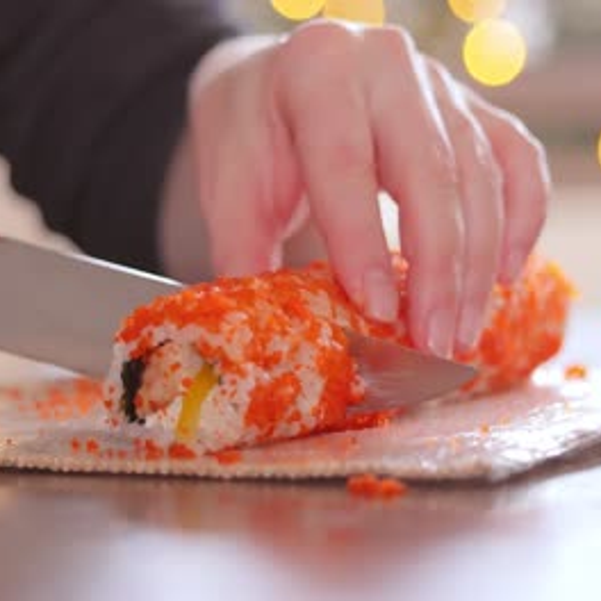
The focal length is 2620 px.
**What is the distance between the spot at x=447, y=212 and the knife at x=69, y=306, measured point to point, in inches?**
They're about 4.7 inches apart.

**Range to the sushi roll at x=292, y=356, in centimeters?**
The depth is 71.9 centimeters.

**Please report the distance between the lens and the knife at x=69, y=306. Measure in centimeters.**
Somewhere near 79.8 centimeters.

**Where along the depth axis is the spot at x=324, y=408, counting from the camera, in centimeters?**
Approximately 72.0 centimeters.

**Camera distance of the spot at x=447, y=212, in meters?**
It's about 0.787 meters away.

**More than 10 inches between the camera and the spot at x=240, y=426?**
yes

